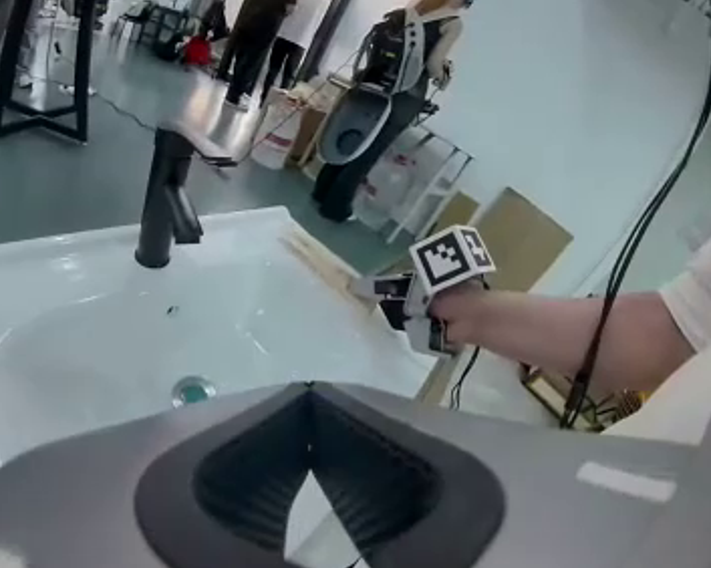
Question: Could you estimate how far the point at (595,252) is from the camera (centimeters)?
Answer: 191.0

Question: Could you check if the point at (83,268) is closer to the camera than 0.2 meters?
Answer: no

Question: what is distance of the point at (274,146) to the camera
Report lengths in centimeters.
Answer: 182.6

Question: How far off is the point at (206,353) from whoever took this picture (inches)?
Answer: 12.2

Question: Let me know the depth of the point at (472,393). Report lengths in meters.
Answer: 1.685

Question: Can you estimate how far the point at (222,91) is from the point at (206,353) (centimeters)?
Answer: 350.9

